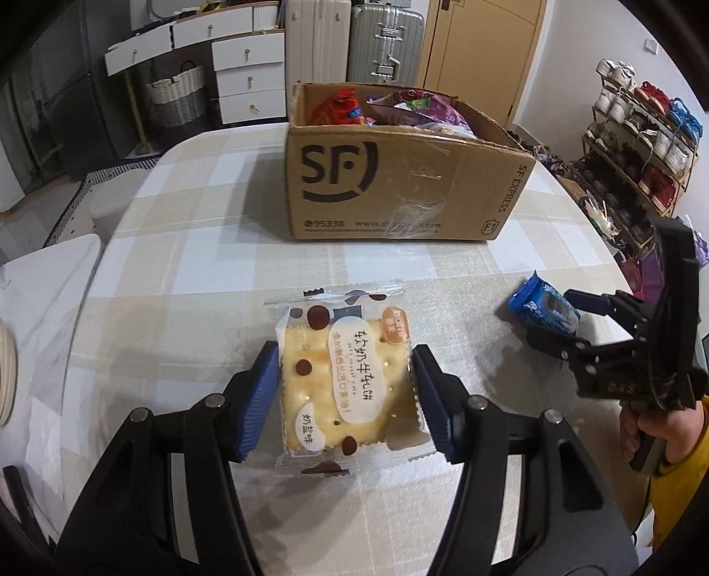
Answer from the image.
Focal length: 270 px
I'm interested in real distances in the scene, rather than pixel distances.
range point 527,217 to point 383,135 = 26.8 cm
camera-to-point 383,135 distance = 17.0 cm
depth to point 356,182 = 20.2 cm
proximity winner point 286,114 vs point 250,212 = Point 250,212
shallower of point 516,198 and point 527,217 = Point 516,198
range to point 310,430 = 9.6 cm
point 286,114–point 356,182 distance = 162.0 cm
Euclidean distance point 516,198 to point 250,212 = 27.7 cm
